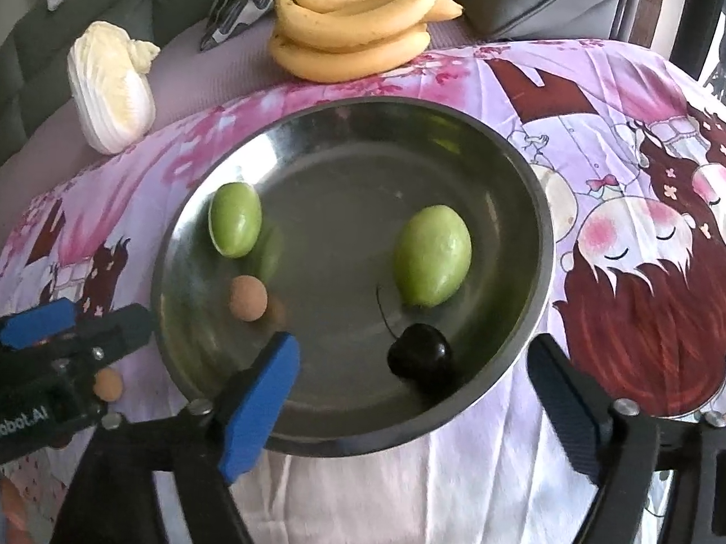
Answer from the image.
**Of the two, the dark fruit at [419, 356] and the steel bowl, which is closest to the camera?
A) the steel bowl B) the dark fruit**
B) the dark fruit

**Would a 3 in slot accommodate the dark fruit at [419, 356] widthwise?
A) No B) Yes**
B) Yes

